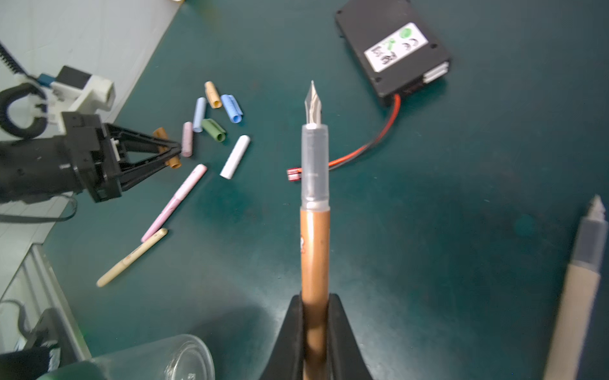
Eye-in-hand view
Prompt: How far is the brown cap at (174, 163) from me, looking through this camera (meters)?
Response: ~0.31 m

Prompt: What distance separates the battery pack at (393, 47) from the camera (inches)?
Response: ~8 in

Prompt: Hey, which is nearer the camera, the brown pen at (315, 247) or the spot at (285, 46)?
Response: the brown pen at (315, 247)

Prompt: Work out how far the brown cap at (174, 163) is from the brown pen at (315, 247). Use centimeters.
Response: ~30 cm

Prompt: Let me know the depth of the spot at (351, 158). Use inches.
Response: ~9 in

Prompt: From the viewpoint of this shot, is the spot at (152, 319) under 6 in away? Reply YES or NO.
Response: NO

